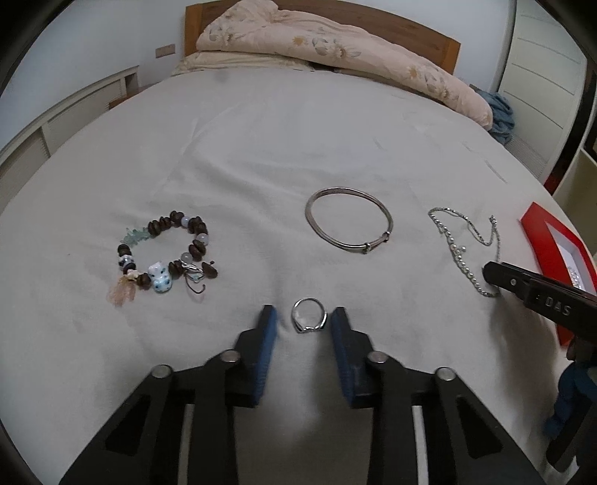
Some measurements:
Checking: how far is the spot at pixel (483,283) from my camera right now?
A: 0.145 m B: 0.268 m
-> A
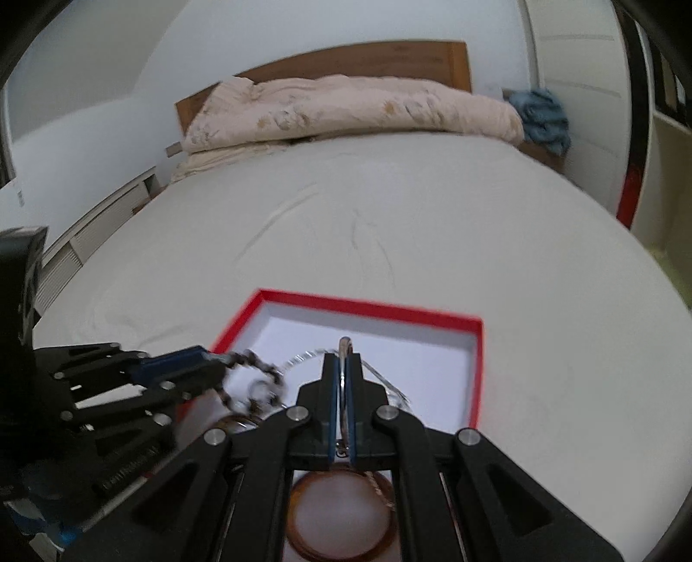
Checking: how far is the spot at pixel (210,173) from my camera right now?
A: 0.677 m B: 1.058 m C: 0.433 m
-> B
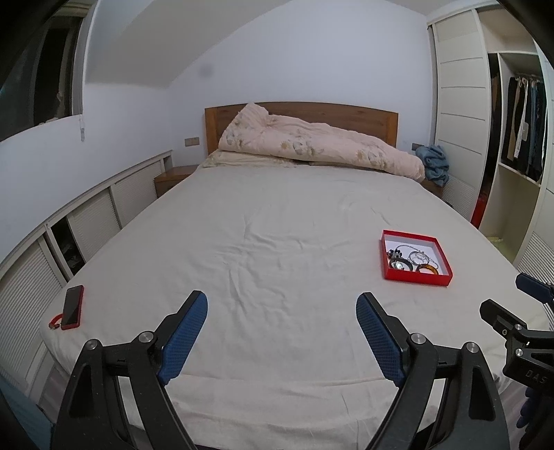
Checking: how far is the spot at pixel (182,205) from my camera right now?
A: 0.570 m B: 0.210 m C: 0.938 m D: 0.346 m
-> C
